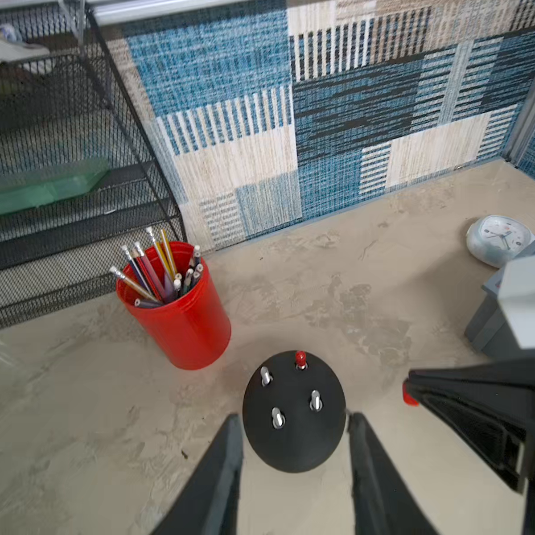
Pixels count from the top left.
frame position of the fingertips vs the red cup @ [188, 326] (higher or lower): lower
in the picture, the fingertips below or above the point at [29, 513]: above
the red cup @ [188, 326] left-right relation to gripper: left
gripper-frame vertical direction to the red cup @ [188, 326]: down
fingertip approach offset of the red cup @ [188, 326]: 0.237 meters
